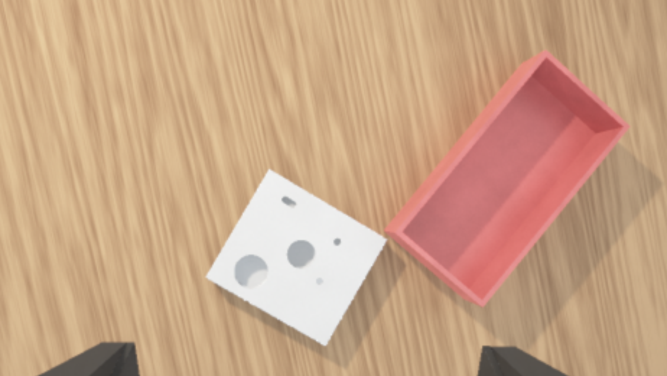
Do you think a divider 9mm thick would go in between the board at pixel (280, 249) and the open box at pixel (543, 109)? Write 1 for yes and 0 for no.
0
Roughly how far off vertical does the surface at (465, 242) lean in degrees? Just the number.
90
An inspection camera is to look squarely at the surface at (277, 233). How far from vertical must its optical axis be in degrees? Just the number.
0
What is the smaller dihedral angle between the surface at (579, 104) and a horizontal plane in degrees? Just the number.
90
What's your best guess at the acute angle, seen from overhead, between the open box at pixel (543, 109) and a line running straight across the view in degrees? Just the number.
50
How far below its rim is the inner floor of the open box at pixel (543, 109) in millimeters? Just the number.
32
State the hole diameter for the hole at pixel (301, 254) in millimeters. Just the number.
20
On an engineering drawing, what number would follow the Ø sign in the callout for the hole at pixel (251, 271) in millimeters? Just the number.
23
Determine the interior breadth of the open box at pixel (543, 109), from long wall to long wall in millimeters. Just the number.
71
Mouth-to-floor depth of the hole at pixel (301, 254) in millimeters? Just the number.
13
